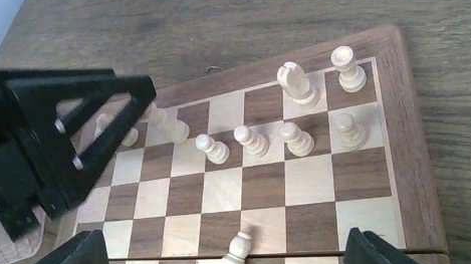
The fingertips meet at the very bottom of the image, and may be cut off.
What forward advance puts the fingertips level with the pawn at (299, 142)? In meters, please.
0.140 meters
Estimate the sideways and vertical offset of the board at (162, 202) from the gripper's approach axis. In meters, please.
0.046 meters left; 0.111 meters down
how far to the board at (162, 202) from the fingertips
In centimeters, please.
20.3 centimeters
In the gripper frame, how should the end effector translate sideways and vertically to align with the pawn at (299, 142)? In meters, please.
0.046 meters right; 0.046 meters down
